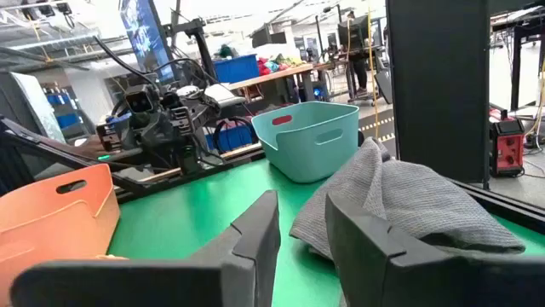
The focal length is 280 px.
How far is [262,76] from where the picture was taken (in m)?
2.88

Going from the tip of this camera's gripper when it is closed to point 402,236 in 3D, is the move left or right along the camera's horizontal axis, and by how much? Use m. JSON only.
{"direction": "right", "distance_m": 0.022}

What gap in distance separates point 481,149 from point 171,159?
6.608 ft

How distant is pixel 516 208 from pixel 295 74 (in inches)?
119.90

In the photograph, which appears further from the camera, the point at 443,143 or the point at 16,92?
the point at 16,92

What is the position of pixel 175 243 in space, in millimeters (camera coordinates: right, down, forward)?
(-163, 143, 450)

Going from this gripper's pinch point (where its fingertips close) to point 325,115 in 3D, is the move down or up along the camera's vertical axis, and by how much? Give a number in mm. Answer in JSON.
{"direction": "up", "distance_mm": 113}

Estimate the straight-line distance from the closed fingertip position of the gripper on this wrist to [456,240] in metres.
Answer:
0.26

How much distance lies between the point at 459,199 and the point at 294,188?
0.29m

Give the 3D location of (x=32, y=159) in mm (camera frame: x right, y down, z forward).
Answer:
(-590, 8, 663)

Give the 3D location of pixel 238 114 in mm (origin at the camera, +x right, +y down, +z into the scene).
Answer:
(-185, -201, 1360)

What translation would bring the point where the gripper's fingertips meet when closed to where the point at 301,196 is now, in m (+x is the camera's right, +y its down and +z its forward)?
(0.037, 0.056, 0.397)

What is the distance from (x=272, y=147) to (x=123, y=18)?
119.8 centimetres

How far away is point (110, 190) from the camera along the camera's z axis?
0.56m

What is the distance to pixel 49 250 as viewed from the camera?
38.2 cm

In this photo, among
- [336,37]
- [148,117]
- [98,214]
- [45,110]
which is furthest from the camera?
[336,37]

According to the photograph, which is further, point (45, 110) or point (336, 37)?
point (336, 37)

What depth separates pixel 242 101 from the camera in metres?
1.18

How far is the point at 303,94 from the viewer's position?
3272mm

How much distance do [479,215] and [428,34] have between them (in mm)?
1799

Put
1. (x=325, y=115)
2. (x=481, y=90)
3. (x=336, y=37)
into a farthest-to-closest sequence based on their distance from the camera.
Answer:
(x=336, y=37)
(x=481, y=90)
(x=325, y=115)

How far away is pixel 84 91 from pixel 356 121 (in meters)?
6.10

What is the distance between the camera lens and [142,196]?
0.72 metres

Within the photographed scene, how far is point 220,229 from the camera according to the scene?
46.0 centimetres

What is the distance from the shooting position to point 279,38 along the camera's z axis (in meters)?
4.59

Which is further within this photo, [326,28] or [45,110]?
[326,28]

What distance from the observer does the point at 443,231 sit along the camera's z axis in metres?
0.28
